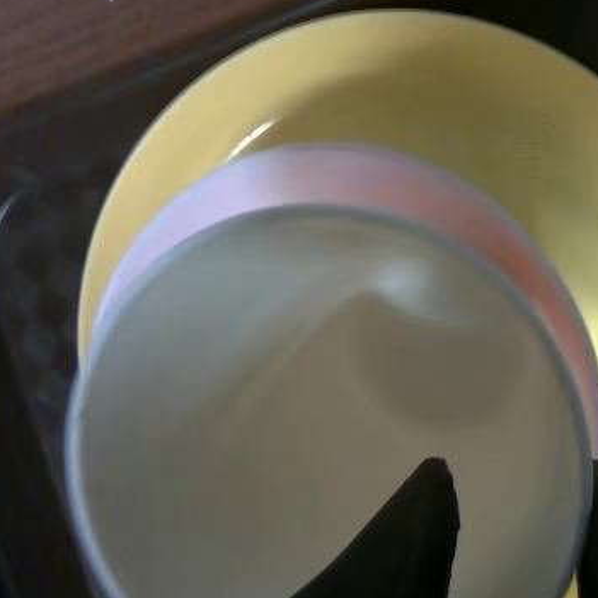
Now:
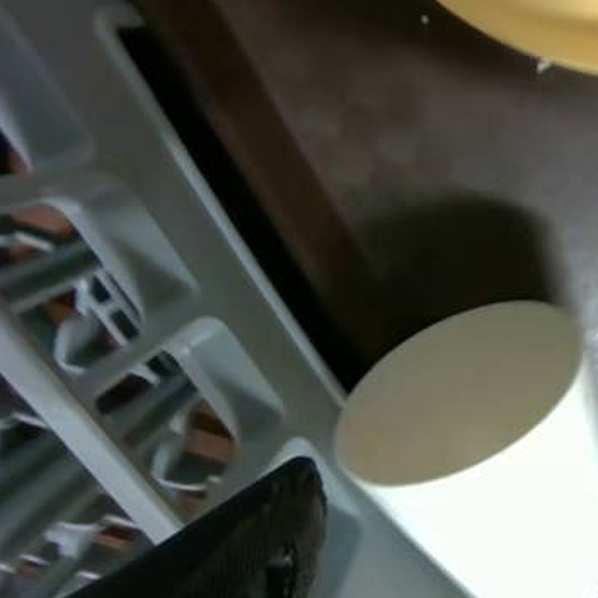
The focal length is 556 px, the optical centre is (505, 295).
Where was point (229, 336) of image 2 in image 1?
out of view
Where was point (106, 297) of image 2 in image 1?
out of view
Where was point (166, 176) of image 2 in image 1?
out of view
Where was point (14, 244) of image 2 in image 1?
out of view
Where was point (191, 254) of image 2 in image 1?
out of view
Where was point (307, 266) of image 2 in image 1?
out of view
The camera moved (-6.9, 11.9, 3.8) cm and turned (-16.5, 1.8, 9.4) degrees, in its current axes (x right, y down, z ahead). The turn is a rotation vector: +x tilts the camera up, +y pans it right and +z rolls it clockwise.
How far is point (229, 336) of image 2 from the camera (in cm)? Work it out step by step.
In image 1: out of view, so can't triangulate
Estimated depth ≈ 14.0 cm
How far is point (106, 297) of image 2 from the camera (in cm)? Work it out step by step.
In image 1: out of view, so can't triangulate
Estimated depth ≈ 19.1 cm
